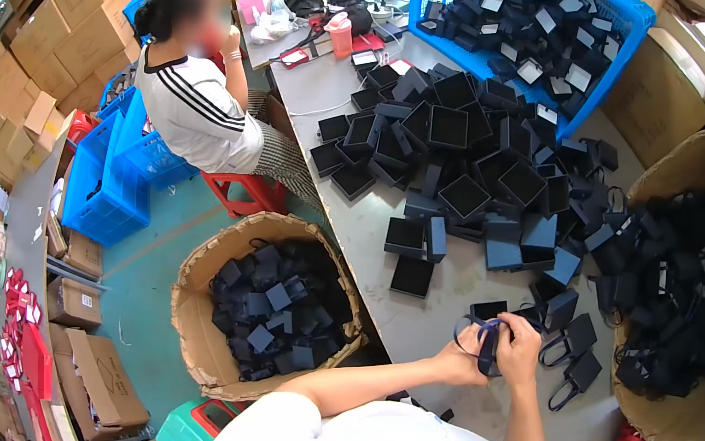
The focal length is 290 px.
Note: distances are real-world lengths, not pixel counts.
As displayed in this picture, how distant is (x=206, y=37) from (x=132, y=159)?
4.026 ft

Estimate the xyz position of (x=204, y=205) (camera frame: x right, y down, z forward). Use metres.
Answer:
(-0.901, -0.082, 1.568)

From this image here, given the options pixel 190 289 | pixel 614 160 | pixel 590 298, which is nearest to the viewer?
pixel 590 298

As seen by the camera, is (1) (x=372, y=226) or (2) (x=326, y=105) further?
(2) (x=326, y=105)

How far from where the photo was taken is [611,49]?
53.2 cm

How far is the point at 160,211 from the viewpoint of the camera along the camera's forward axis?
1646 millimetres

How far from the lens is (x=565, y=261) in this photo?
21.59 inches

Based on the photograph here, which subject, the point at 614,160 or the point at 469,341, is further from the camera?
the point at 614,160

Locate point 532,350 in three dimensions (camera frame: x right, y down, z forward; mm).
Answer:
(266, 201, 335)

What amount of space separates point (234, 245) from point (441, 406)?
3.041ft

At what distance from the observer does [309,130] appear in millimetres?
841

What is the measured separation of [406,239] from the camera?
64.9 cm

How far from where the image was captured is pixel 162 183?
1.722m

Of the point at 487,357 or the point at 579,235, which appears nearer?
the point at 487,357

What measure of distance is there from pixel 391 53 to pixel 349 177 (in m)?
0.576

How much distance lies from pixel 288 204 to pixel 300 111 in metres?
0.702

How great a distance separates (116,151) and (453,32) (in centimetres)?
198.0

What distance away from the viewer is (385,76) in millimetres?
838

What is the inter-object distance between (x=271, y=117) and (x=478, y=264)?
125.3 centimetres

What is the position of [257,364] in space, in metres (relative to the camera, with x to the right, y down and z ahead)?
(-0.416, 0.620, 1.072)

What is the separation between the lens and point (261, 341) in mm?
1022

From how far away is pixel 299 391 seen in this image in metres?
0.345

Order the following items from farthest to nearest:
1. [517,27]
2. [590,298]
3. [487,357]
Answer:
[517,27], [590,298], [487,357]
